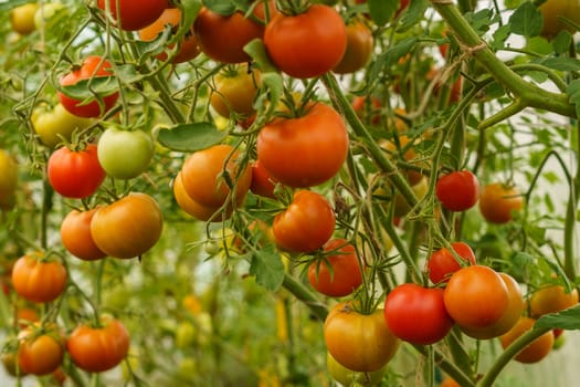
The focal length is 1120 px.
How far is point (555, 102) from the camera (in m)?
0.97
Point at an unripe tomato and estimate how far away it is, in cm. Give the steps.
Location: (127, 226)
Edge pixels: (95, 241), (160, 210)
Apparent size = √((160 - 95)² + (241 - 210)²) = 72 px
True size ≈ 6.8 cm
Depth = focal length × true size / apparent size = 1120 × 6.8 / 72 = 105.8 cm
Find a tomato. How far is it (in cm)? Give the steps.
Location: (304, 147)
Edge pixels: (260, 163), (346, 131)
Apparent size = √((346 - 260)² + (163 - 131)²) = 92 px
True size ≈ 7.0 cm
Depth = focal length × true size / apparent size = 1120 × 7.0 / 92 = 85.2 cm
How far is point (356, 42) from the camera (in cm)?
108.2
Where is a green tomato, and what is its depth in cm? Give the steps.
Location: (56, 125)
Edge pixels: (32, 125), (92, 123)
Apparent size = √((92 - 32)² + (125 - 123)²) = 60 px
True size ≈ 6.9 cm
Depth = focal length × true size / apparent size = 1120 × 6.9 / 60 = 128.8 cm
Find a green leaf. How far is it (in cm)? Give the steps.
Location: (190, 136)
Edge pixels: (157, 139), (227, 134)
Apparent size = √((227 - 157)² + (139 - 134)²) = 70 px
True size ≈ 5.4 cm
Depth = focal length × true size / apparent size = 1120 × 5.4 / 70 = 86.4 cm
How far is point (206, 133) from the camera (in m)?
0.87
